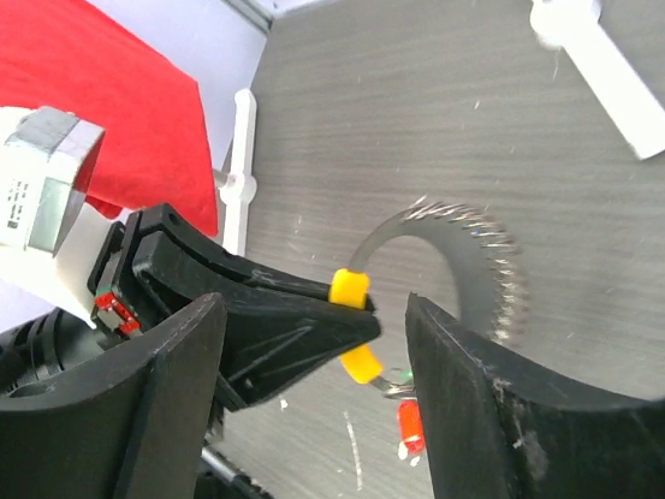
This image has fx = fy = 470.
true distance the point at (31,188) to the point at (411,419) (cm): 39.6
nearest to cam (the point at (31,188)|the point at (663,188)): point at (31,188)
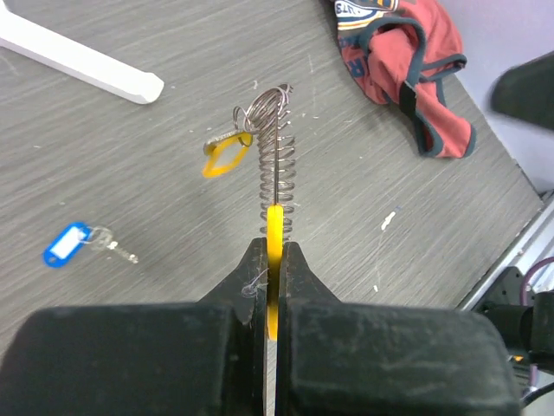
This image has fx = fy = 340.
true distance the point at (297,100) to the point at (341,334) (cm): 44.1
nearest to cam (the point at (84,272)|the point at (341,334)): point at (341,334)
